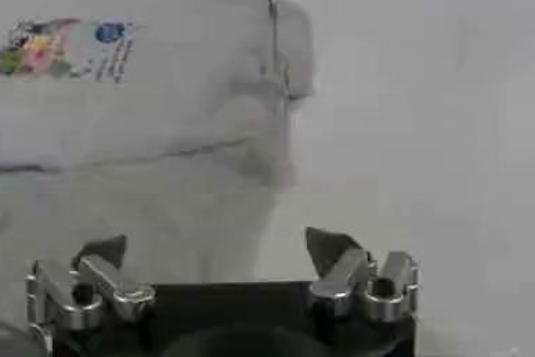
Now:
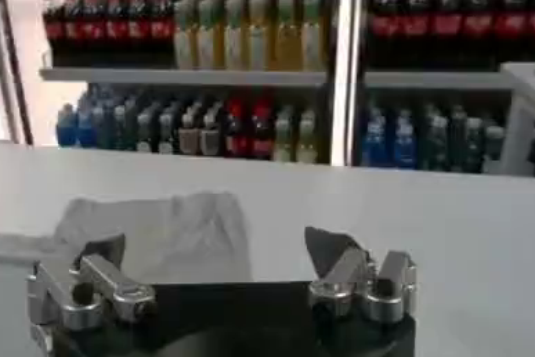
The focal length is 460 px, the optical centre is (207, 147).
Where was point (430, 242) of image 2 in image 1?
[354, 7]
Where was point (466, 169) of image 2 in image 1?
hidden
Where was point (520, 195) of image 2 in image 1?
out of view
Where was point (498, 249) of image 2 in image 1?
[398, 8]
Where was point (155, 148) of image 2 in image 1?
hidden
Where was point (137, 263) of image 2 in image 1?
[146, 35]
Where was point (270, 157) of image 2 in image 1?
hidden
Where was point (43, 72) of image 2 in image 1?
out of view
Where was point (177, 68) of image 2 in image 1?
out of view
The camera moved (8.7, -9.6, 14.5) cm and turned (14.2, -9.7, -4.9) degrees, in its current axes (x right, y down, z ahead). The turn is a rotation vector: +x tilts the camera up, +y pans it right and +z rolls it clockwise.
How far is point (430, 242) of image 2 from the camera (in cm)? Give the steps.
Match in image 1: (354, 7)
Lens distortion: small
Without the rotation = (354, 7) rotated by (-14.2, 9.7, 4.9) degrees = (445, 136)
Parallax in y = 136 - 242 = -106 px
Pixels from centre = 136 - 147 = -11 px
Depth = (focal length * move down - pixels from centre * move ahead) / parallax = (460 * (-9.6) - (-11) * 14.5) / (-106) = (-4416 - (-159.5)) / (-106) = -4256.5 / (-106) = 40.2 cm
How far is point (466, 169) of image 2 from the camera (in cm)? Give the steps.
Match in image 1: hidden, so can't triangulate
Estimated depth ≈ 121.6 cm
